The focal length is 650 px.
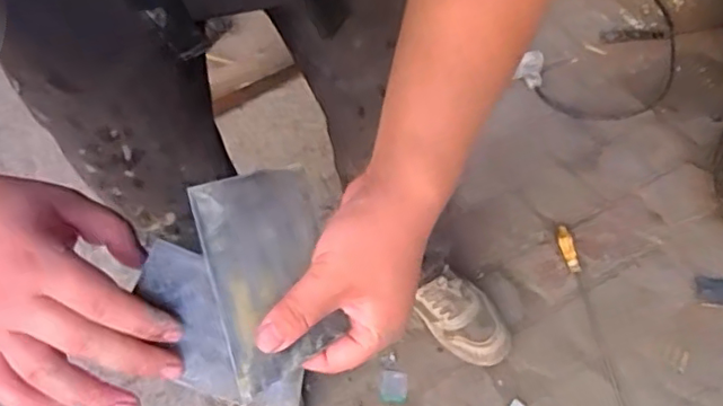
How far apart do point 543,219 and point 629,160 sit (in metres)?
0.23

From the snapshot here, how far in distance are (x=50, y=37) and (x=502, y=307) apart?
0.79 metres

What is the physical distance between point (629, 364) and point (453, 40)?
0.82 m

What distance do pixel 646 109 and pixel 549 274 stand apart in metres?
0.44

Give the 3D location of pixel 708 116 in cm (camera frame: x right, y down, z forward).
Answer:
(68.7, -17.1, 125.9)

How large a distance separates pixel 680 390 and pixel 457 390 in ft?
1.15

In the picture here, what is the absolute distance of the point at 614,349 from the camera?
1.04 m

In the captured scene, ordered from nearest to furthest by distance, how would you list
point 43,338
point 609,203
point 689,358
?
point 43,338 < point 689,358 < point 609,203

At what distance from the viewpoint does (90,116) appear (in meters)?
0.60

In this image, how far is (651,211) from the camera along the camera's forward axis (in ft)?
3.87

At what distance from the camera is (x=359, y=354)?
1.275ft

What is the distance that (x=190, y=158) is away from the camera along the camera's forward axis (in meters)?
0.68

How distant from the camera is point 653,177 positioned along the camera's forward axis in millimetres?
1226

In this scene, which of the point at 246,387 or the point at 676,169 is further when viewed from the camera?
the point at 676,169

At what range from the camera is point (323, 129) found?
4.326ft

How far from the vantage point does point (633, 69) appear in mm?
1377

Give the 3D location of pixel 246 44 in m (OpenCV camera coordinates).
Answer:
(-0.237, -0.328, 1.360)

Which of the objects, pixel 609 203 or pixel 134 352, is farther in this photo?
pixel 609 203

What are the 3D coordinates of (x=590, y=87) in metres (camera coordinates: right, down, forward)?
(0.494, -0.249, 1.385)

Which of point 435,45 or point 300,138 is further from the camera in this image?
point 300,138

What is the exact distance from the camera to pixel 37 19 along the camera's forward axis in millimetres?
555

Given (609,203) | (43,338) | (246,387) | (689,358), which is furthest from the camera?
(609,203)

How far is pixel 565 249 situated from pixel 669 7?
2.346ft
